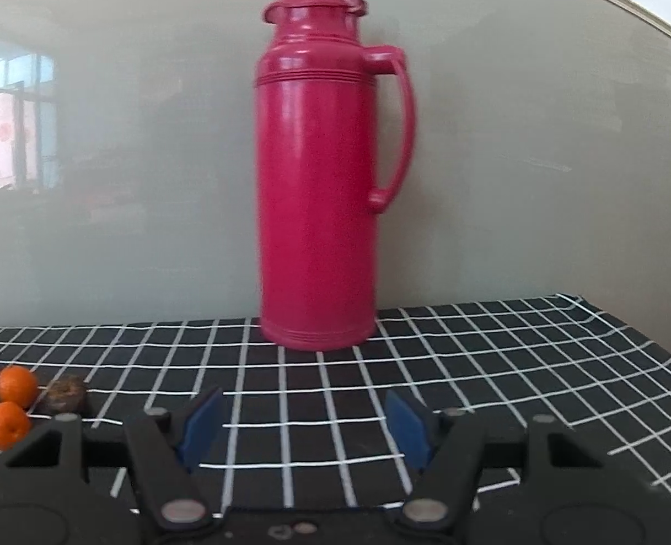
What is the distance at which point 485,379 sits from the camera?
1.221ft

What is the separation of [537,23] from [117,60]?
0.60 metres

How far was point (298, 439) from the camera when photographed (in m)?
0.29

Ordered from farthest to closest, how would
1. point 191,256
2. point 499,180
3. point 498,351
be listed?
point 499,180
point 191,256
point 498,351

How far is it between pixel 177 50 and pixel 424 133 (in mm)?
331

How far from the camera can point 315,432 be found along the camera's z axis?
0.981 feet

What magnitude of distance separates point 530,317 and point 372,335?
0.23m

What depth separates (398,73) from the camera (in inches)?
14.09

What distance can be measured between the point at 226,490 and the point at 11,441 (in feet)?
0.57

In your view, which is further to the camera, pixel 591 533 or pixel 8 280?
pixel 8 280

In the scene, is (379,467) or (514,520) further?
(379,467)

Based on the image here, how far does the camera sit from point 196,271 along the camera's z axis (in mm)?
503

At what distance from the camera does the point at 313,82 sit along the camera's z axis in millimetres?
362

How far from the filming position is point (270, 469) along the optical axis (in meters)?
0.26

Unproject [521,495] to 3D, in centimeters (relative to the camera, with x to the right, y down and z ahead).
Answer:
(3.2, 3.7, 5.7)

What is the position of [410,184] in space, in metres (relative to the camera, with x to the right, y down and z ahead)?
(0.098, -0.115, 0.523)

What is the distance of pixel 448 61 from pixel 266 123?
275mm

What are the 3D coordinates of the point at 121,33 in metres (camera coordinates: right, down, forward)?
(-0.264, -0.311, 0.406)

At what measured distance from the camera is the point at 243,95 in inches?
18.07

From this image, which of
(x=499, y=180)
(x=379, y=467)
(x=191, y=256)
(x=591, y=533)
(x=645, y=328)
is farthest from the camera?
(x=645, y=328)

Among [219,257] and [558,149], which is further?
[558,149]

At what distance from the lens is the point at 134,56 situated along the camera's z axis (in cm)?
41.9

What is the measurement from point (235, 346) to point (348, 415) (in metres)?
0.17
